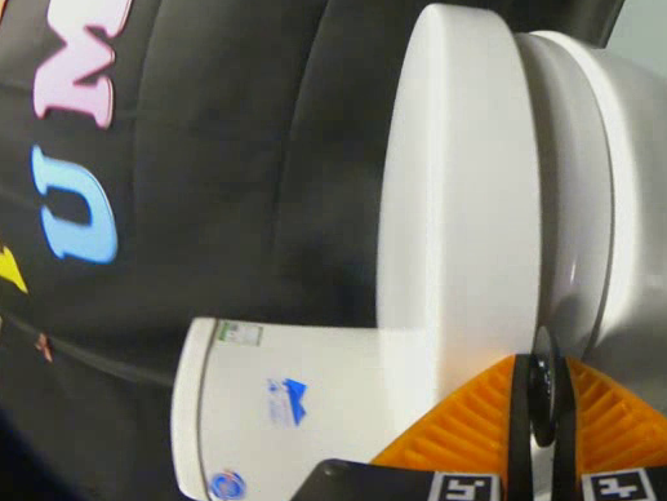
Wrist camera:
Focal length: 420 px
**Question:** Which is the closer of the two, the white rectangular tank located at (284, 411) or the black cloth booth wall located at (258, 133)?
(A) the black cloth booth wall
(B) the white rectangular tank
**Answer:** (B)

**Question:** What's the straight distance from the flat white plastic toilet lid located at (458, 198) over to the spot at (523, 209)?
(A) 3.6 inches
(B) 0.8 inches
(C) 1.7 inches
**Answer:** (B)

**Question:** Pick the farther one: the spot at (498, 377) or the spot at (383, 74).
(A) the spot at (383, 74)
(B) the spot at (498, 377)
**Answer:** (A)

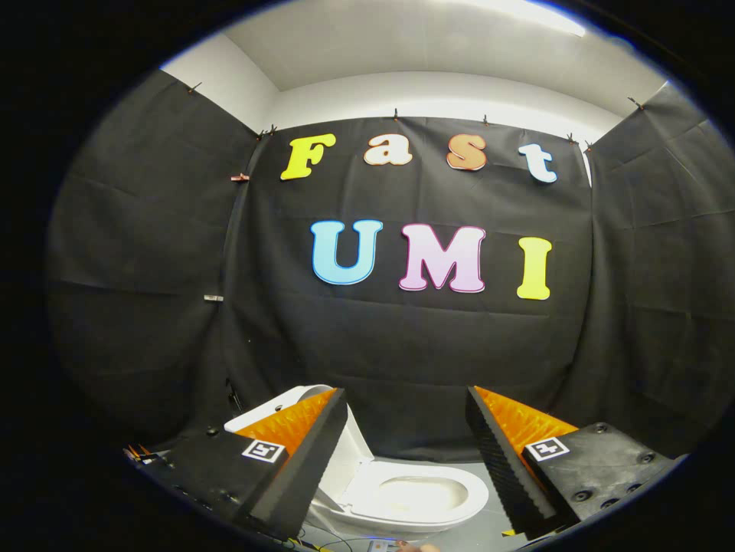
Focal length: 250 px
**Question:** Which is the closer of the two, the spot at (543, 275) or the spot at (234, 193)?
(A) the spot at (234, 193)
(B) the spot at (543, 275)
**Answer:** (B)

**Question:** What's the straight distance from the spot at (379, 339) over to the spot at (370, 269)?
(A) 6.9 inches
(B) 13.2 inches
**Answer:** (B)

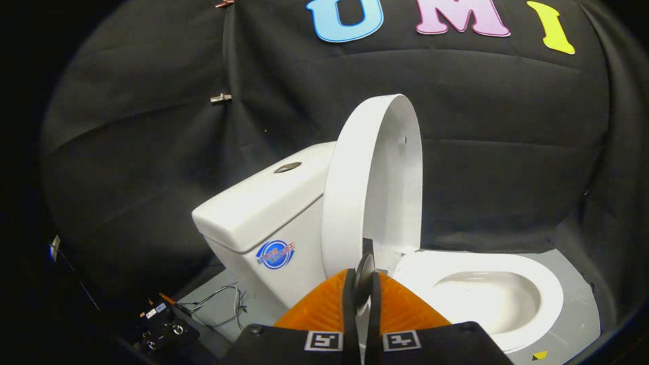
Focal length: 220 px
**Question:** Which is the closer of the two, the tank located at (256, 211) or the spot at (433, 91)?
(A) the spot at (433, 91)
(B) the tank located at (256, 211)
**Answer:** (B)

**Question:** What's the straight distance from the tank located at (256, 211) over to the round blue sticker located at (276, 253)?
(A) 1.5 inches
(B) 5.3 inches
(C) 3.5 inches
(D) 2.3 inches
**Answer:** (D)

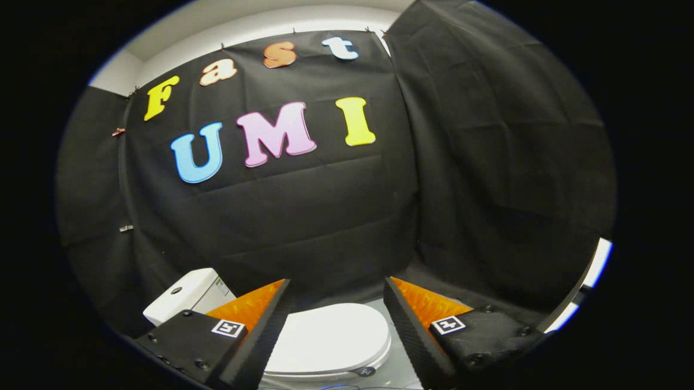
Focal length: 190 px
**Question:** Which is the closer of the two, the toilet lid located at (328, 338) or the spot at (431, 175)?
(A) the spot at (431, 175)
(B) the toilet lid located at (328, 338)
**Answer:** (B)

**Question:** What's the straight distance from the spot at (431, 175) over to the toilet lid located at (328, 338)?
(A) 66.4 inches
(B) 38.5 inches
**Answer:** (B)

